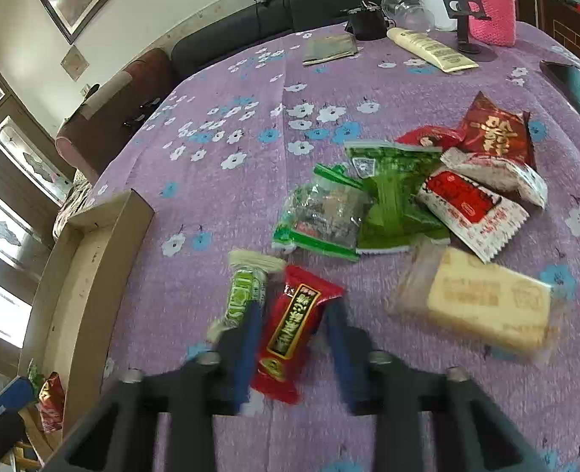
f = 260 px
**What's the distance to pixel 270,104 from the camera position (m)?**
0.276 m

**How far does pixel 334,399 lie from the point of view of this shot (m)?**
0.103 m

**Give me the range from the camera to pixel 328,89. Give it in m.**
0.251 m

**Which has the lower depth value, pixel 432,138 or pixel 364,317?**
Pixel 364,317

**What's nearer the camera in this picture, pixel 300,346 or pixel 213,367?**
Pixel 213,367

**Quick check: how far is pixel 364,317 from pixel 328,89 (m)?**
0.239 m

